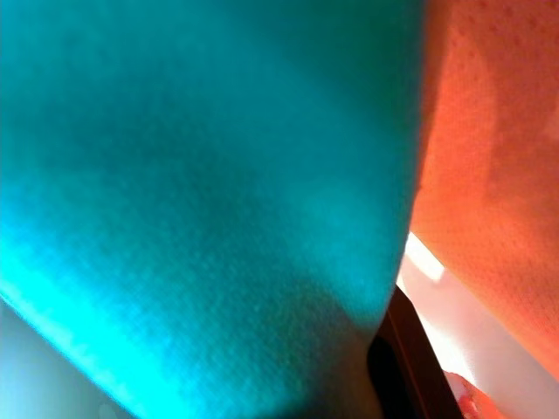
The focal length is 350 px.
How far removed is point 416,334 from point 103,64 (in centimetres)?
6.8

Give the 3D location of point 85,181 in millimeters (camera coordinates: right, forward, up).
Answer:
(-23, 41, 3)

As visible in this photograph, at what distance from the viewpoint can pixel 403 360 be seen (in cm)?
6.3

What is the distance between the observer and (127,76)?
4.1 centimetres

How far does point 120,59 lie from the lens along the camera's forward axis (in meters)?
0.041

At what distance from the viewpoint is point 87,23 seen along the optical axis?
0.129 feet

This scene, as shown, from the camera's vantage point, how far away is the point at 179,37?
0.137 ft

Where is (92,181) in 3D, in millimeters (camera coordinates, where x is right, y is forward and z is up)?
(-22, 41, 3)

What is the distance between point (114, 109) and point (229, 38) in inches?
0.66

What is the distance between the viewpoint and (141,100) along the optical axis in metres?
0.041

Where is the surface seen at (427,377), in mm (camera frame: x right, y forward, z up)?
(29, 64, -32)

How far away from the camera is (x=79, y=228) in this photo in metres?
0.041

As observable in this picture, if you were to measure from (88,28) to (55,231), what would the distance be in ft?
0.079

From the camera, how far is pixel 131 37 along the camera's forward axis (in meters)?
0.041

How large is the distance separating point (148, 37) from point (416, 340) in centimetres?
6.7

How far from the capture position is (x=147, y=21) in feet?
0.134

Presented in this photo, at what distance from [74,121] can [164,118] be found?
0.034 feet
